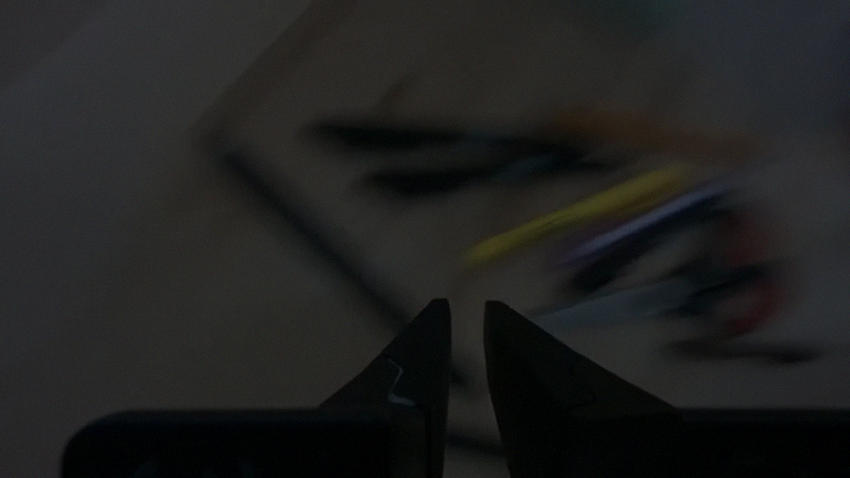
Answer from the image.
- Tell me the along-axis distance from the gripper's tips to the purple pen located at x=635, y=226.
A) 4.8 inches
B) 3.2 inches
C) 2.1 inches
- A
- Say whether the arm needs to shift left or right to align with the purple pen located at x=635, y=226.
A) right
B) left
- A
